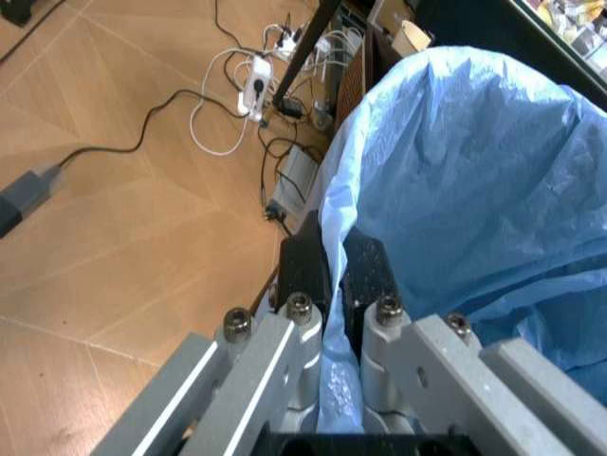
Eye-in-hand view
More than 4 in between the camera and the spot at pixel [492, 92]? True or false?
true

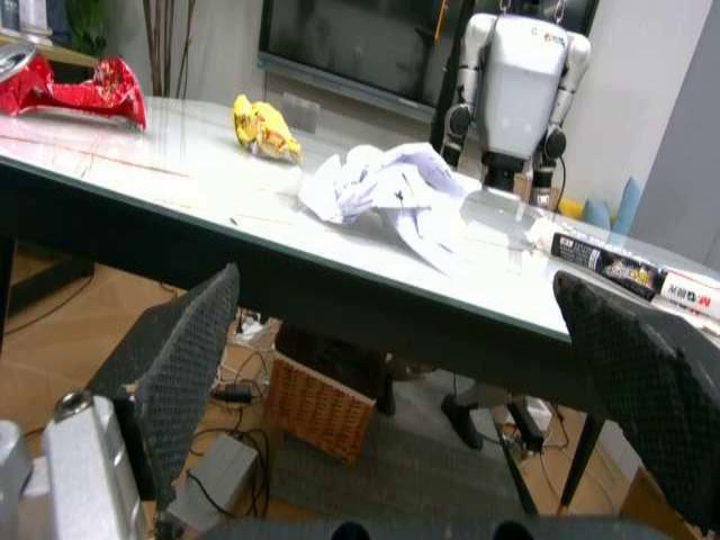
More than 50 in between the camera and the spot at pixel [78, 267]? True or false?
true

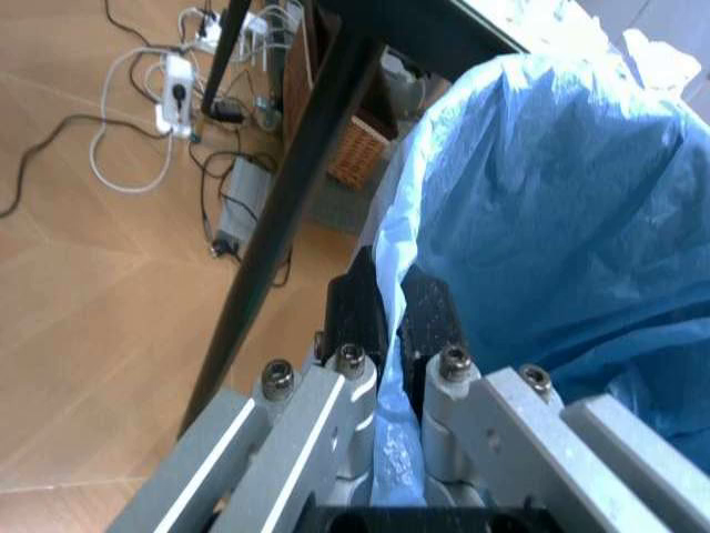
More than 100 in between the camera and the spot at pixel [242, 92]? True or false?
false

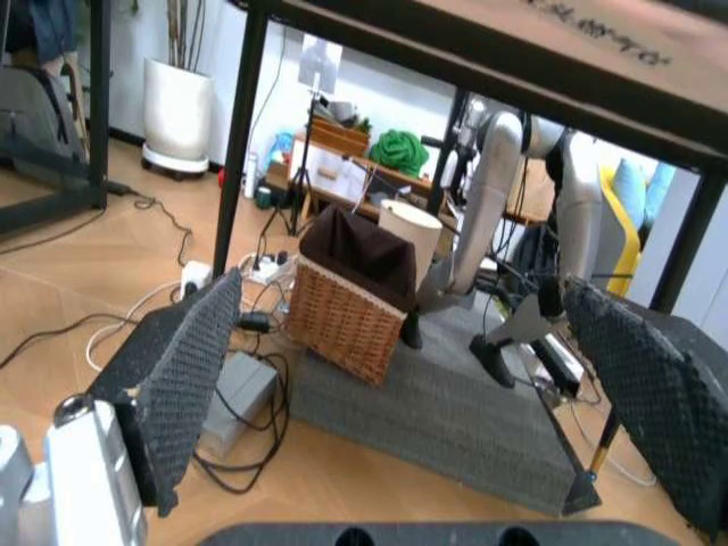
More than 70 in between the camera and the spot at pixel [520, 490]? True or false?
false

